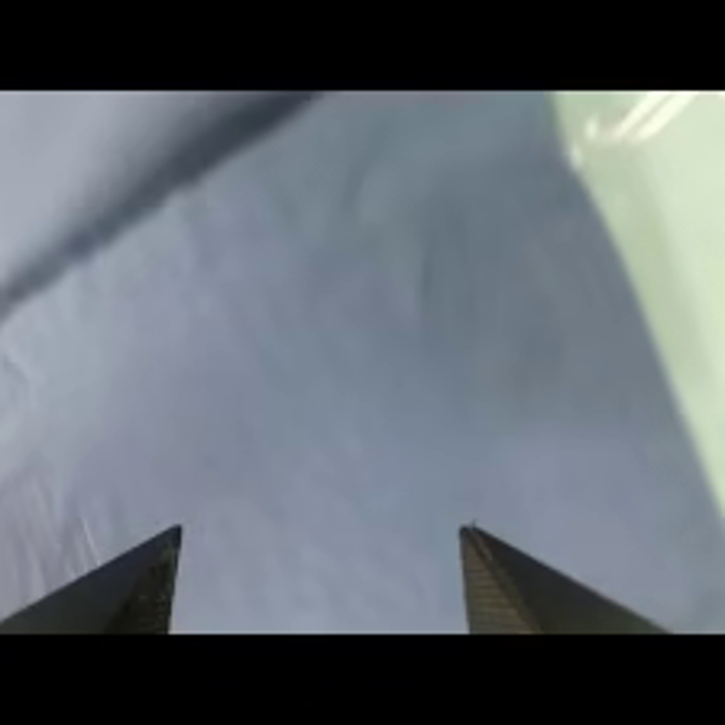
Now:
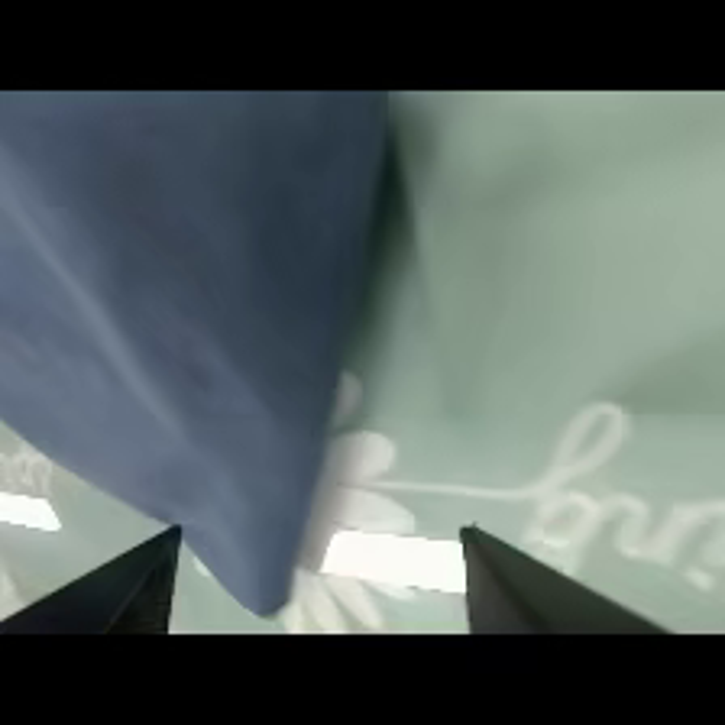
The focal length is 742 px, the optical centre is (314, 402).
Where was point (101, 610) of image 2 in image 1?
on the gripper
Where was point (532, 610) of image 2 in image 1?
on the gripper
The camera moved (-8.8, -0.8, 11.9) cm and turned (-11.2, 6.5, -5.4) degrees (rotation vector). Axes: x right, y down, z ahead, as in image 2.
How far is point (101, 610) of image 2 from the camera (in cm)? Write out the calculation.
Same point in image 1: it moves with the camera, so can't triangulate
Depth by eye ≈ 14.1 cm
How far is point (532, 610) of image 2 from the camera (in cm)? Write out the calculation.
Same point in image 1: it moves with the camera, so can't triangulate
Depth by eye ≈ 15.0 cm
